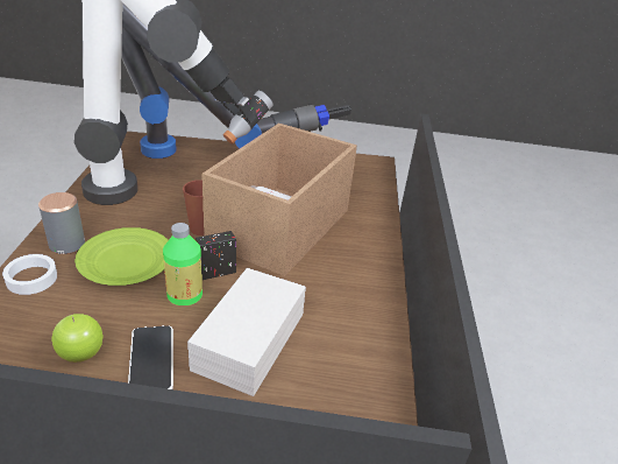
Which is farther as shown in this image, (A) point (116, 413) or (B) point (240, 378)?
(B) point (240, 378)

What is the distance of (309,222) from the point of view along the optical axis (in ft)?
3.678

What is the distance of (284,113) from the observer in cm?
146.6

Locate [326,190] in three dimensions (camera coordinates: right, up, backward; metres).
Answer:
(0.035, 0.085, -1.151)

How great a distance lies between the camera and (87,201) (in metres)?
1.269

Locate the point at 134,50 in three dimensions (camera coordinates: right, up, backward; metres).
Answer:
(-0.425, 0.441, -1.321)

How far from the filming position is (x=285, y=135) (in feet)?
4.245

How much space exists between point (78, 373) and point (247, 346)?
28.1cm

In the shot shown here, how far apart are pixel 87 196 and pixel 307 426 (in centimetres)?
88.2

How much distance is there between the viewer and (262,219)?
1.055 metres

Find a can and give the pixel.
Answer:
(62, 223)

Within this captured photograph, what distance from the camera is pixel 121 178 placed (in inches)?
50.22

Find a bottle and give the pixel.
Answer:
[183, 267]

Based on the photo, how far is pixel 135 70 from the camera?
1.345 metres

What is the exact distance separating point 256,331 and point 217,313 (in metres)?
0.078

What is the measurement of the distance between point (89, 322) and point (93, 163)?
50.5 centimetres

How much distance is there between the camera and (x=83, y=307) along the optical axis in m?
0.974
